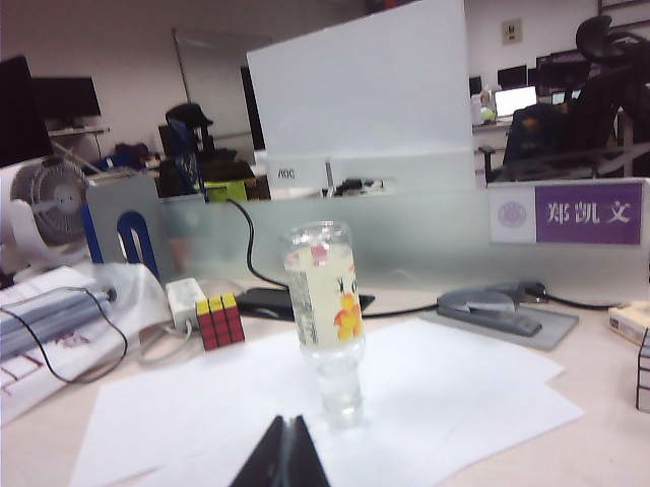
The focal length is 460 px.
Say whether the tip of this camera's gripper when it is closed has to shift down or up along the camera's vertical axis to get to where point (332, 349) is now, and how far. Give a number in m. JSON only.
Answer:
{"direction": "down", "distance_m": 0.060}

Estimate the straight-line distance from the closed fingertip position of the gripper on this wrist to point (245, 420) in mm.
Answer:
433

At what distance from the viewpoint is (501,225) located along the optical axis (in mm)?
655

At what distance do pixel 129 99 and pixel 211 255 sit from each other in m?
4.198

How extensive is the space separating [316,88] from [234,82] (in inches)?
187.96

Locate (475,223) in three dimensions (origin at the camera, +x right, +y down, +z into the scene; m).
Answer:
(0.212, -0.027, 0.676)

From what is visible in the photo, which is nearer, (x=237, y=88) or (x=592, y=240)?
(x=592, y=240)

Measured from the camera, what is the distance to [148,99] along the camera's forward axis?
183.88 inches

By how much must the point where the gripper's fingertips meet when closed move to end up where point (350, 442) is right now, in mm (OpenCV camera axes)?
(28, 151, 339)

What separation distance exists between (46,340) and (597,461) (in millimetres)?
726

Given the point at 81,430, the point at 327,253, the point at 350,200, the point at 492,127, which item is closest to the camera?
the point at 327,253

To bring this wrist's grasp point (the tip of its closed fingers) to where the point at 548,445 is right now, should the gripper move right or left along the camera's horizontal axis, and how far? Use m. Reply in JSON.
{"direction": "right", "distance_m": 0.195}

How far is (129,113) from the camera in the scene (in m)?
4.531

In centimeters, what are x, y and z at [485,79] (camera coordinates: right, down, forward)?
(192.7, -202.3, 577.3)

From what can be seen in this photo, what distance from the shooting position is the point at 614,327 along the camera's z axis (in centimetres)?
54.9

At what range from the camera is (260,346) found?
652mm

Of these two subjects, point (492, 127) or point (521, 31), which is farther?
point (521, 31)

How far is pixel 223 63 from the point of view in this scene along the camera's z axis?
5.229 meters

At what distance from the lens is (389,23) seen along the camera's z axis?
79.5cm

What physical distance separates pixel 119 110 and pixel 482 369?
15.546 ft

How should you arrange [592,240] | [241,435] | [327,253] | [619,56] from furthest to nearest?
[619,56] → [592,240] → [241,435] → [327,253]

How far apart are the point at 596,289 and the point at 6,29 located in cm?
469.4

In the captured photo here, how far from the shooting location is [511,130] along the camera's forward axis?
2.677m

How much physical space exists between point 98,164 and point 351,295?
4421 mm

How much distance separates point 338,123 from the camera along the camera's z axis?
3.054 ft

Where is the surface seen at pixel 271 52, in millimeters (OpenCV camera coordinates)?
(-127, -407, 992)

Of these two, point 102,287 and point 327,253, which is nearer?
point 327,253
